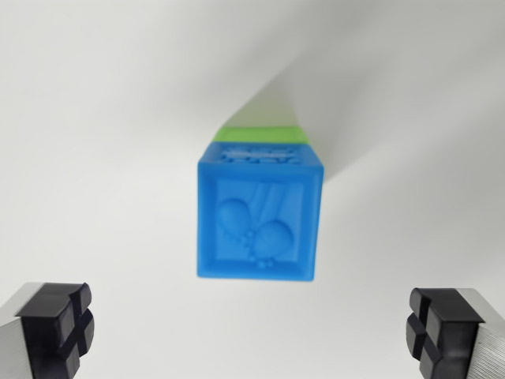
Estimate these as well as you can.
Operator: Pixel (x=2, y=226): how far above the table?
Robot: Its height is 0.0 cm.
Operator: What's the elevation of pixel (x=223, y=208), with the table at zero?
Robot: Its height is 10.5 cm.
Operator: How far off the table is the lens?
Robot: It's 26.7 cm up.
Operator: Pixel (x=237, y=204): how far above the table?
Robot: It's 10.4 cm up.
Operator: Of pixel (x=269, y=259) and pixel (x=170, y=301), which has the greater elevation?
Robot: Pixel (x=269, y=259) is higher.
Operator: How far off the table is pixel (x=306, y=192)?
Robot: It's 10.5 cm up.
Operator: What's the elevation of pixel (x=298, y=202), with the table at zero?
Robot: It's 10.4 cm up.
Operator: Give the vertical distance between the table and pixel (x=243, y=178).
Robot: Its height is 10.4 cm.
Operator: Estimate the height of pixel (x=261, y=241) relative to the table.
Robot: Its height is 10.5 cm.
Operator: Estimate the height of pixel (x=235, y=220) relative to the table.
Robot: Its height is 10.4 cm.
